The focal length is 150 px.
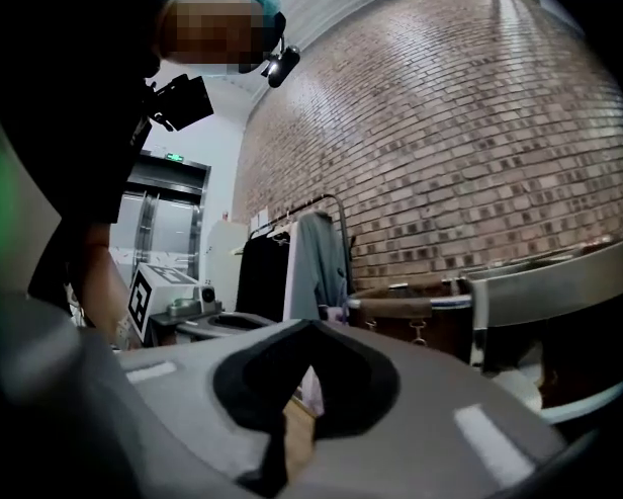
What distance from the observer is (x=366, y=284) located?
794mm

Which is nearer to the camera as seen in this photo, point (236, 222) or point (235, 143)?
point (236, 222)

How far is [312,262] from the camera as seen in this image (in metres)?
0.526

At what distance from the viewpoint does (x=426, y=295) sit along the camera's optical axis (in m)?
0.548

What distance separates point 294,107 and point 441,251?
2.165 m

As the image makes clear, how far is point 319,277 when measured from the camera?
0.558m

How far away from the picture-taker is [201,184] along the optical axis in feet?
7.835

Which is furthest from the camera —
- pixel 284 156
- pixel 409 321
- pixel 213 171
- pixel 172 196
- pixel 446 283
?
pixel 213 171

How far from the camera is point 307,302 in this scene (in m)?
0.461

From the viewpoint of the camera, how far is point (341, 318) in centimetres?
55.8

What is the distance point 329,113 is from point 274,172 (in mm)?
853

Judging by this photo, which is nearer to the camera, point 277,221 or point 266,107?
point 277,221

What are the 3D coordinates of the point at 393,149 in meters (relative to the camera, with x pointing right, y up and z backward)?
(0.464, 0.562, -0.709)

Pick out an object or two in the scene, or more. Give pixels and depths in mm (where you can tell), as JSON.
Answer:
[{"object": "brick wall", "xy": [473, 130]}, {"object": "clothes rack", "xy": [296, 255], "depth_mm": 530}]

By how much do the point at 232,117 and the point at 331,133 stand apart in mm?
3547

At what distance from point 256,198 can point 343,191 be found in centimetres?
137.7

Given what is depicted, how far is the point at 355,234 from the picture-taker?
34.20 inches

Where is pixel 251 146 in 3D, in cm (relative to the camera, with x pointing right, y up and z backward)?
(-110.3, 187.9, -238.1)
